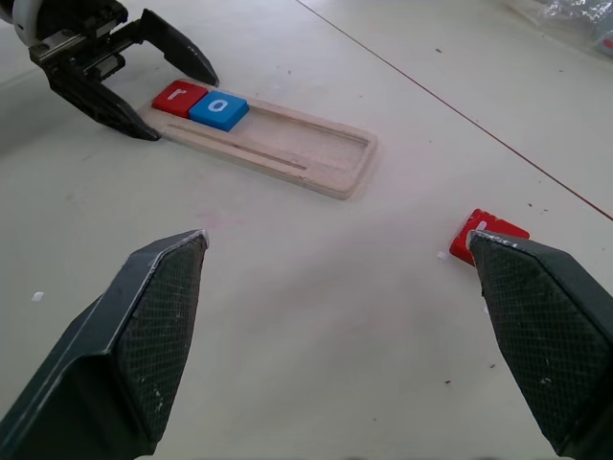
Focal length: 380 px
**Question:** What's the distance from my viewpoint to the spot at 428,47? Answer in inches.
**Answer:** The spot at 428,47 sits about 12.1 in away.

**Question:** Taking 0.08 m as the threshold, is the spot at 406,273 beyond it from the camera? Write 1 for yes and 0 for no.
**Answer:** 1

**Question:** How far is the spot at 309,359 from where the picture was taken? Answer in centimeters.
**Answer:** The camera is 15.2 cm from the spot at 309,359.

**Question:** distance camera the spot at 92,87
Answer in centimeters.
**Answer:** Its depth is about 23.7 cm.

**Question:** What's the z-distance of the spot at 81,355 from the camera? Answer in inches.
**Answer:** Its depth is about 2.2 in.

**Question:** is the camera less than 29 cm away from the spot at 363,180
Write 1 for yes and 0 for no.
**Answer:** 1

